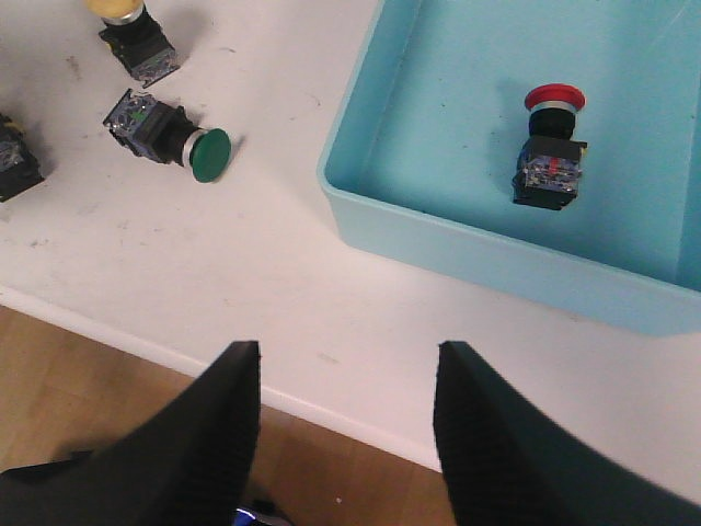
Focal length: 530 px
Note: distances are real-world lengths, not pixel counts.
[request] how far pixel (x=515, y=433) from pixel (x=436, y=155)
Reply in plain English.
[reply] Measured in 3D, the distance from pixel (x=515, y=433) to pixel (x=436, y=155) is 31.4 centimeters.
[request] What's the z-distance of pixel (x=681, y=244) from the camera? Reply in plain English.
[reply] The distance between the lens and pixel (x=681, y=244) is 35.1 centimeters.
[request] How far is pixel (x=72, y=114) away from pixel (x=681, y=244)? Reply in plain English.
[reply] Pixel (x=681, y=244) lies at a distance from pixel (x=72, y=114) of about 42.8 centimeters.
[request] How far is pixel (x=416, y=181) from where the picture was taken? Reply in plain English.
[reply] The camera is separated from pixel (x=416, y=181) by 37.0 centimeters.
